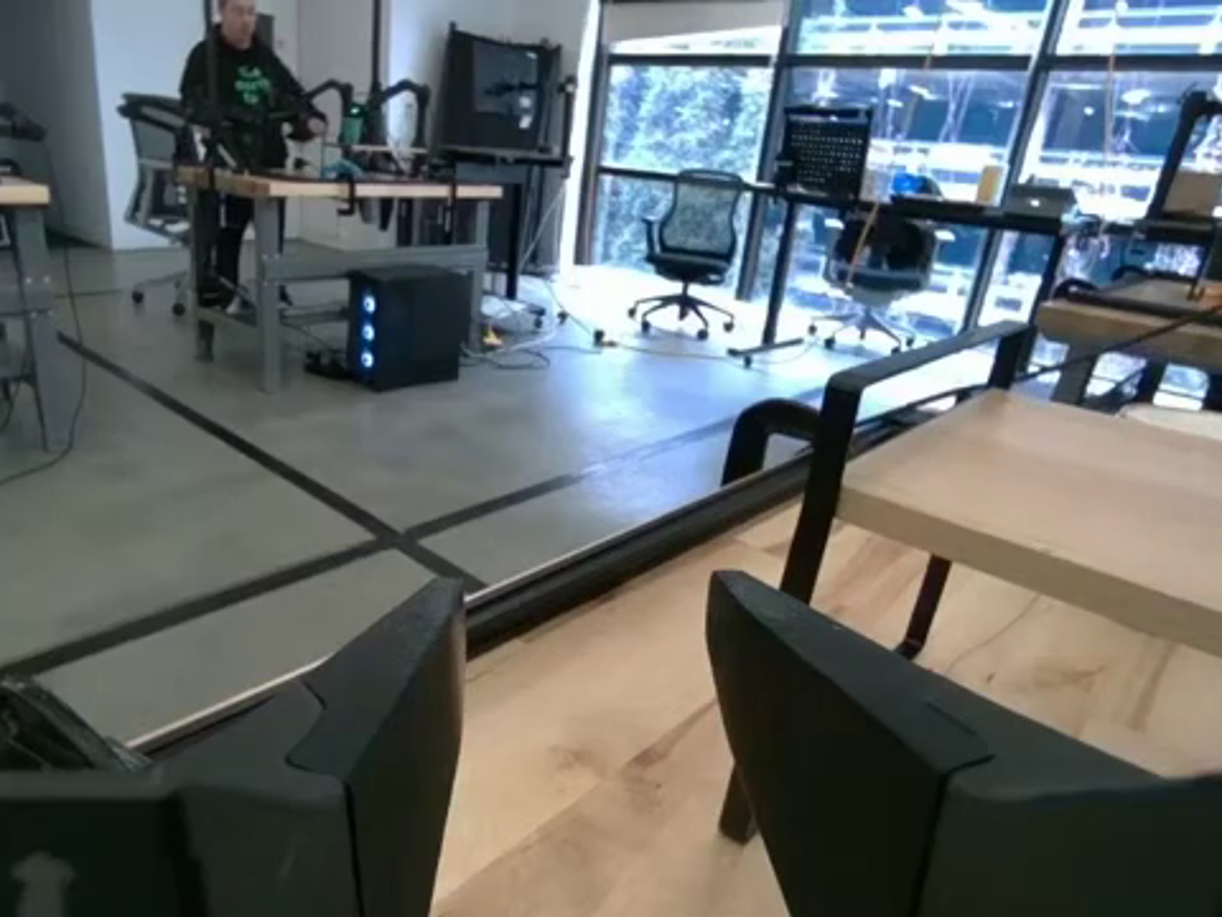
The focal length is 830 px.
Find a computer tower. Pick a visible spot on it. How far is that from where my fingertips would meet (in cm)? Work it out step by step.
Where the fingertips would meet: at (583, 610), depth ~ 11.0 cm
Computer tower: at (411, 301), depth ~ 336.3 cm
Forward = object depth - fingertip depth = 336.3 - 11.0 = 325.3 cm
Right of the fingertips ~ -40.1 cm
Down from the fingertips ~ -69.0 cm
Distance = sqrt(forward**2 + right**2 + down**2) = sqrt(325.3**2 + (-40.1)**2 + (-69.0)**2) = 334.9 cm
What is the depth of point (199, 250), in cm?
348.7
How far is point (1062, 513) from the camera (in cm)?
25.6
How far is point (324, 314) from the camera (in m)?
3.531
